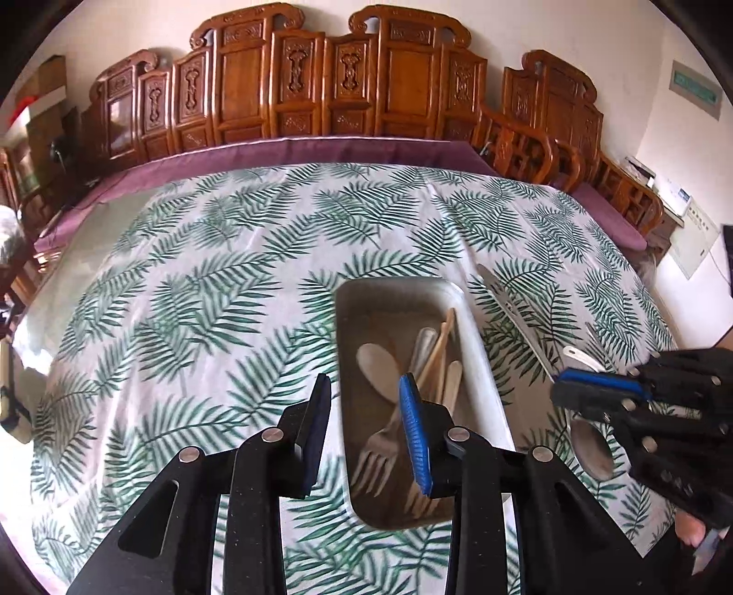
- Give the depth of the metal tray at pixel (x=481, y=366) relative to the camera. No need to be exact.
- Maybe 0.22 m.
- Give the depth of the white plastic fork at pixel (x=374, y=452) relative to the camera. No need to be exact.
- Maybe 0.20 m.
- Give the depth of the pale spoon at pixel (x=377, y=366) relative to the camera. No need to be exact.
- Maybe 0.24 m.
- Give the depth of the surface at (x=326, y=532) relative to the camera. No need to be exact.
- Maybe 0.17 m.
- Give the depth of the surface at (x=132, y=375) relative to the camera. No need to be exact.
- Maybe 0.22 m.
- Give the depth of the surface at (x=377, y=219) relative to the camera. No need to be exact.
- Maybe 0.41 m.
